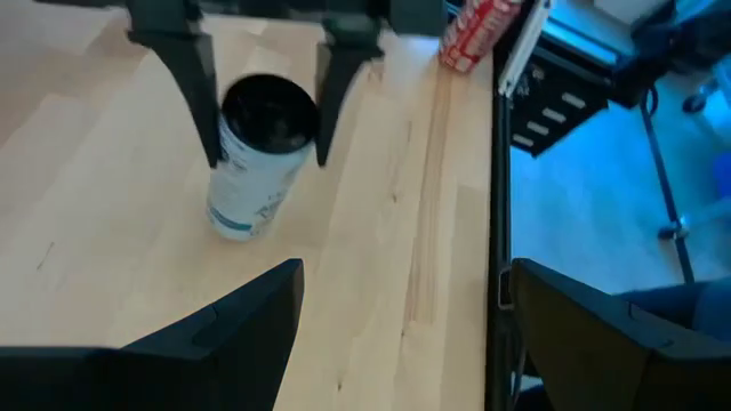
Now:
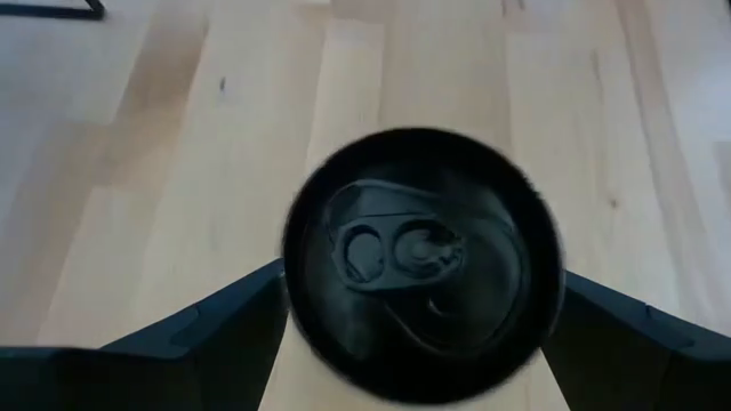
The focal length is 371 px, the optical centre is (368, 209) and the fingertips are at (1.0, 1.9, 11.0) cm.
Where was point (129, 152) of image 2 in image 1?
[86, 79]
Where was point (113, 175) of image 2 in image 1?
[69, 90]
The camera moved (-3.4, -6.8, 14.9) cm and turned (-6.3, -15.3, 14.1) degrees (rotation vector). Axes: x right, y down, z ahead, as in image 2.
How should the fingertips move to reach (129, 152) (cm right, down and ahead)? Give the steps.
In image 1: (86, 79)
Lens distortion: small
Without the rotation = (86, 79) rotated by (6.3, 15.3, -14.1) degrees = (188, 109)
Disparity in x = 188 - 129 = 59 px
Pixels from centre = 188 - 368 = -180 px
Depth = (focal length * move right - pixels from centre * move ahead) / disparity = (371 * (-3.4) - (-180) * 14.9) / 59 = (-1261.4 - (-2682)) / 59 = 1420.6 / 59 = 24.1 cm
Right of the camera ≈ -15.7 cm
Down from the camera ≈ -3.8 cm
From the fingertips = (right, down, depth) - fingertips = (-15.7, -3.8, 24.1) - (1.0, 1.9, 11.0) = (-16.7, -5.7, 13.1) cm
Would closing now pinch that exact spot? no
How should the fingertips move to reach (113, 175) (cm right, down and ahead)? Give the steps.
In image 1: (69, 90)
Lens distortion: small
Without the rotation = (69, 90) rotated by (6.3, 15.3, -14.1) degrees = (179, 123)
Disparity in x = 179 - 113 = 66 px
Pixels from centre = 179 - 368 = -189 px
Depth = (focal length * move right - pixels from centre * move ahead) / disparity = (371 * (-3.4) - (-189) * 14.9) / 66 = (-1261.4 - (-2816.1)) / 66 = 1554.7 / 66 = 23.6 cm
Right of the camera ≈ -16.4 cm
Down from the camera ≈ -2.2 cm
From the fingertips = (right, down, depth) - fingertips = (-16.4, -2.2, 23.6) - (1.0, 1.9, 11.0) = (-17.4, -4.1, 12.6) cm
Would closing now pinch that exact spot? no
